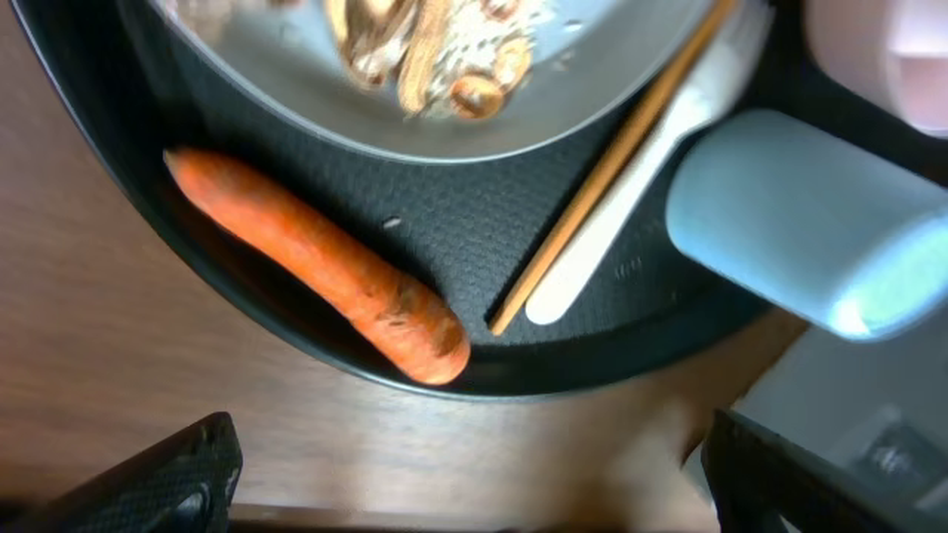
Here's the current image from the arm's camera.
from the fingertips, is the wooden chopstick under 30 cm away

Yep.

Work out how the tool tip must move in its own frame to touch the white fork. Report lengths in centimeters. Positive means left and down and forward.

(-9.4, -5.1, 13.3)

